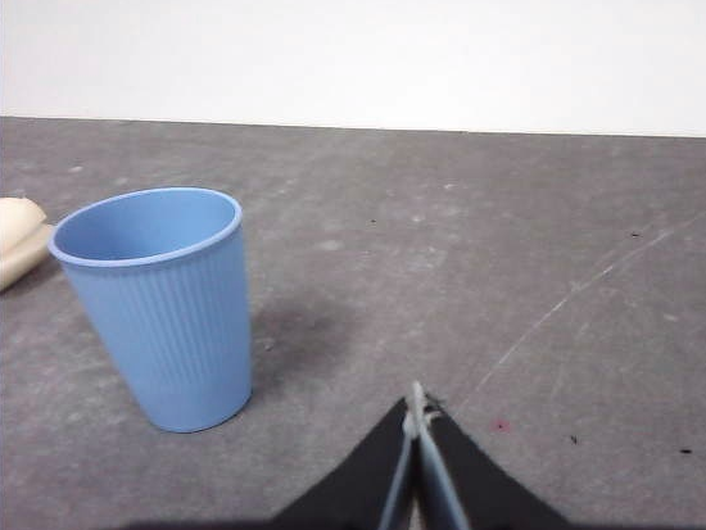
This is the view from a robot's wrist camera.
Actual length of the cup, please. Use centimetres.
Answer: I make the cup about 12.8 centimetres.
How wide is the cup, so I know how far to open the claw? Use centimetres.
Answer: Somewhere near 7.3 centimetres.
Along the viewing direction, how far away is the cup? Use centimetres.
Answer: Maybe 25.0 centimetres.
